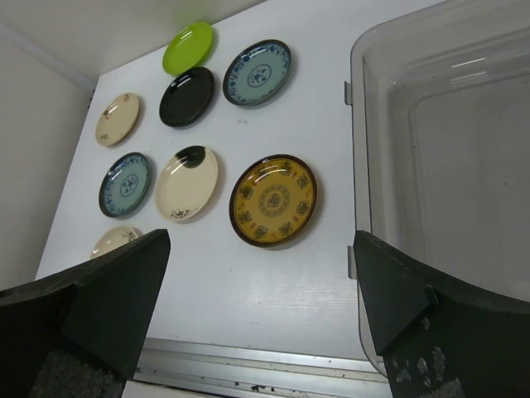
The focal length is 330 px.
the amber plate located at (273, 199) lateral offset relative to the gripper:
right 0.6 cm
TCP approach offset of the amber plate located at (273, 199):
24.6 cm
